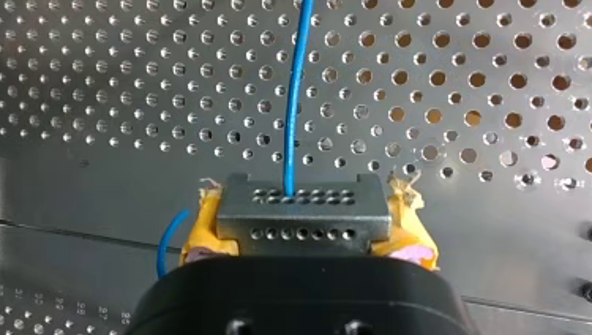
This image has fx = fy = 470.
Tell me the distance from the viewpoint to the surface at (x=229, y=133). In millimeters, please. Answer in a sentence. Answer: The surface at (x=229, y=133) lies at roughly 316 mm from the camera.
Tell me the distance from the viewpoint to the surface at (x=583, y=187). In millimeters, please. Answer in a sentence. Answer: Along the camera's viewing axis, the surface at (x=583, y=187) is 249 mm out.
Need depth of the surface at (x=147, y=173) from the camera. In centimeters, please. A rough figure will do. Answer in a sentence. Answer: From the lens, the surface at (x=147, y=173) is about 34 cm away.
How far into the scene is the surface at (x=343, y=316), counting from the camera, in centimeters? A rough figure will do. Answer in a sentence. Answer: The z-distance from the camera to the surface at (x=343, y=316) is 8 cm.
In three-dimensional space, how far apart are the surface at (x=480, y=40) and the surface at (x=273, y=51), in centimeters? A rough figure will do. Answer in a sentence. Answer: The distance of the surface at (x=480, y=40) from the surface at (x=273, y=51) is about 12 cm.
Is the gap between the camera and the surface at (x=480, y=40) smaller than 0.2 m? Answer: no
